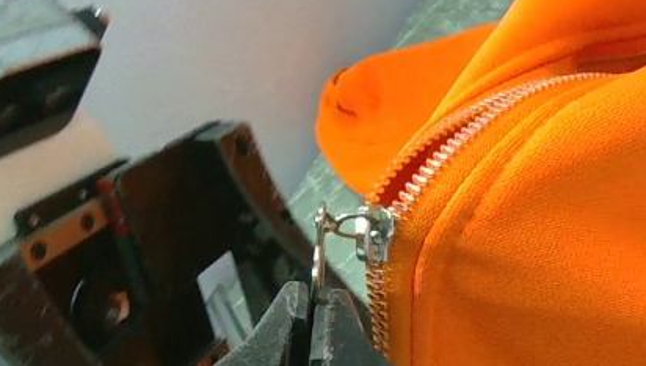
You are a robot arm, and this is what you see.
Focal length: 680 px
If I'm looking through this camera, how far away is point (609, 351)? 7.4 inches
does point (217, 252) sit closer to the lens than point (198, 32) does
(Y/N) Y
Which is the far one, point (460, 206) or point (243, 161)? Point (243, 161)
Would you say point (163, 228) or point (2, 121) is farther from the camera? Point (163, 228)
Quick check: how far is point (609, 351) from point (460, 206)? 2.3 inches
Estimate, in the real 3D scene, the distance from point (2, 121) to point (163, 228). 2.6 inches
